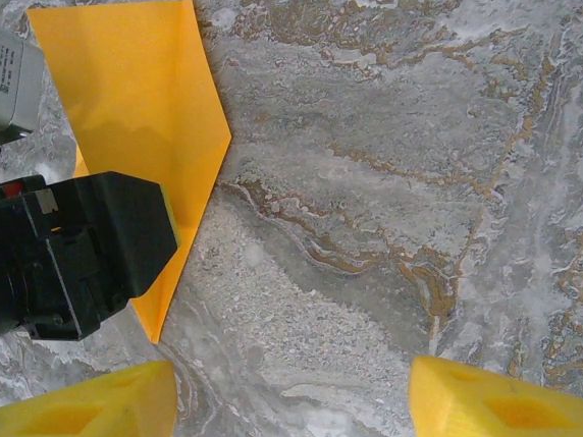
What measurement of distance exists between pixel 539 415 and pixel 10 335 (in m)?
0.385

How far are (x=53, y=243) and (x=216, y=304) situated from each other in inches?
3.97

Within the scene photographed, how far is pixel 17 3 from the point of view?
33.1cm

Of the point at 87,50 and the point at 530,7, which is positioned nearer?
the point at 530,7

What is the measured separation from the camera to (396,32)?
0.597ft

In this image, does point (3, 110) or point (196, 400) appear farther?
point (196, 400)

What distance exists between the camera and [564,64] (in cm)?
15.2

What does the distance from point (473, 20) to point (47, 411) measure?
19.4 centimetres

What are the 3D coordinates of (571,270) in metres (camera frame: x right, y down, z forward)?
(0.105, 0.020, 0.148)

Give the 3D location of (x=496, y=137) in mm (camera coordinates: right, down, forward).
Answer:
(83, -33, 162)

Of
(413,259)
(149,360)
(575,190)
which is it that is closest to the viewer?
(575,190)

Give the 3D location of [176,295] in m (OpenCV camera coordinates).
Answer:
(-0.070, 0.047, 0.240)

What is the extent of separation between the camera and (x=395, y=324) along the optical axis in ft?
0.585

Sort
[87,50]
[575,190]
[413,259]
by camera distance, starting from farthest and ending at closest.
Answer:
[87,50], [413,259], [575,190]

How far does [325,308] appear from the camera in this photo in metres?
0.194

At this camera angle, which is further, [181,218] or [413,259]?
[181,218]

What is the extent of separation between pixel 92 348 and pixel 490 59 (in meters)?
0.295

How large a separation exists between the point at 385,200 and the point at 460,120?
0.045 m

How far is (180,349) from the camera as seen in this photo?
0.780ft

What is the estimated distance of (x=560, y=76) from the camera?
15.2 centimetres

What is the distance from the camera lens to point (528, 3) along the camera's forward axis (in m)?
0.158

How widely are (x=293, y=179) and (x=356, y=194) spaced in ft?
0.115

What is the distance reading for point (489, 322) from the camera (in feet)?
0.527
